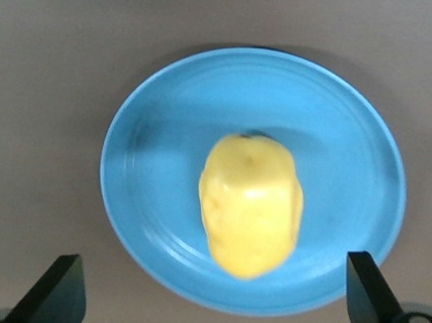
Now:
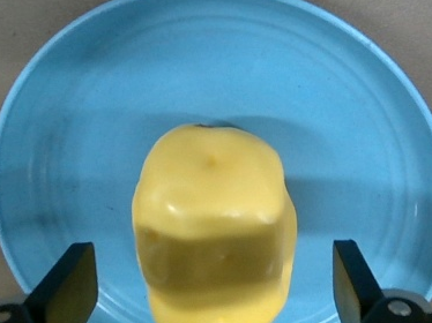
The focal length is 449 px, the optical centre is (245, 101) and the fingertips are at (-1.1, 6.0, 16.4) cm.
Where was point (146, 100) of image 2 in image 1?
[206, 115]
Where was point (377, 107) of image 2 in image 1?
[356, 123]
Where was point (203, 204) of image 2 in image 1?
[246, 186]
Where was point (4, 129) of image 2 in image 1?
[111, 135]
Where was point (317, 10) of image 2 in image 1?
[319, 68]
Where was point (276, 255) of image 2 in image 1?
[290, 217]
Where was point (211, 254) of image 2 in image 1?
[250, 216]
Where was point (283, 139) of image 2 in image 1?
[294, 141]
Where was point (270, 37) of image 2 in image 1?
[287, 77]
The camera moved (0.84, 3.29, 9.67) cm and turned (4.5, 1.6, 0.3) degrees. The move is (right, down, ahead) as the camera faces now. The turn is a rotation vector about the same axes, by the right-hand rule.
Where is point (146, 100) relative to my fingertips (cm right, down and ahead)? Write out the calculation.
Match in image 1: (206, 115)
Lens distortion: small
With the camera's turn undone = (206, 115) rotated by (-4.5, -1.6, -0.3) degrees = (193, 151)
Parallax in y = 151 - 100 = 51 px
Pixels from centre = 151 - 101 = 50 px
Depth = (focal length * move down - pixels from centre * move ahead) / parallax = (449 * 3.29 - 50 * 9.67) / 51 = (1477.21 - 483.5) / 51 = 993.71 / 51 = 19.5 cm
Right of the camera = (x - centre x) * depth / focal length = (146 - 245) * 19.5 / 449 = -4.3 cm
Down from the camera = (y - centre y) * depth / focal length = (100 - 101) * 19.5 / 449 = 0.0 cm
Offset = (right, down, depth) - fingertips = (-4.3, 0.0, 19.5) - (-1.1, 6.0, 16.4) = (-3.2, -6.0, 3.1) cm
Is that point where the fingertips would close? no
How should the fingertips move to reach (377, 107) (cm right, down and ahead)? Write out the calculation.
Match in image 1: (356, 123)
Lens distortion: small
With the camera's turn undone = (356, 123) rotated by (-4.5, -1.6, -0.3) degrees = (344, 158)
Parallax in y = 158 - 107 = 51 px
Pixels from centre = 158 - 101 = 57 px
Depth = (focal length * move down - pixels from centre * move ahead) / parallax = (449 * 3.29 - 57 * 9.67) / 51 = (1477.21 - 551.19) / 51 = 926.02 / 51 = 18.2 cm
Right of the camera = (x - centre x) * depth / focal length = (377 - 245) * 18.2 / 449 = 5.4 cm
Down from the camera = (y - centre y) * depth / focal length = (107 - 101) * 18.2 / 449 = 0.2 cm
Offset = (right, down, depth) - fingertips = (5.4, 0.2, 18.2) - (-1.1, 6.0, 16.4) = (6.5, -5.8, 1.8) cm
Is that point where the fingertips would close? no
